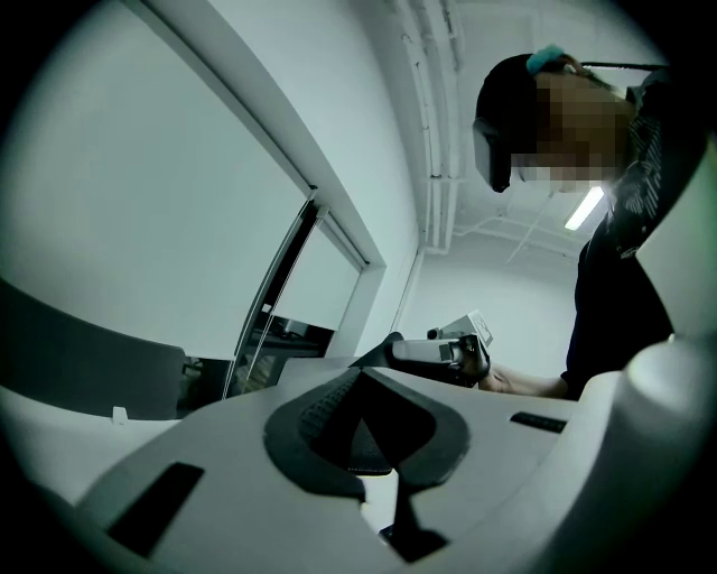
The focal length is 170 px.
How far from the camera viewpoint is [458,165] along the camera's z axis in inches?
48.38

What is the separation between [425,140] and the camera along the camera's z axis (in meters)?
1.134

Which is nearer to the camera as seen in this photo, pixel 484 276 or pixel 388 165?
pixel 388 165

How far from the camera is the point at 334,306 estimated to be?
1.243 meters

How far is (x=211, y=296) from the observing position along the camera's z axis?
1.571 feet

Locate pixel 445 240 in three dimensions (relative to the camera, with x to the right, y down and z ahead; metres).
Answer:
(1.280, -0.681, 2.331)

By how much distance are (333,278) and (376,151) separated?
0.894 meters

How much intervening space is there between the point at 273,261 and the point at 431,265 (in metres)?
2.473

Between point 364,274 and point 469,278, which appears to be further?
point 469,278

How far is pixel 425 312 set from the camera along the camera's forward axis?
94.98 inches

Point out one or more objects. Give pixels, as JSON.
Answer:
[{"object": "dark-framed window", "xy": [282, 277]}]

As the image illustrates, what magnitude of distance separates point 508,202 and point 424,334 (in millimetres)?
2388

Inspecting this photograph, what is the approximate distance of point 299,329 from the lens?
109.7 cm

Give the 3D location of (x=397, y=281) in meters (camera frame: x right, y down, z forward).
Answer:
(0.441, -0.048, 1.956)

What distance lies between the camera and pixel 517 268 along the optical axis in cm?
213.0

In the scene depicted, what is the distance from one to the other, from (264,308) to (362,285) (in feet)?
2.778

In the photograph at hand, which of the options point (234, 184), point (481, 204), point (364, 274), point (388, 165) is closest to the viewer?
point (234, 184)

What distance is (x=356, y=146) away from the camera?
2.420 ft
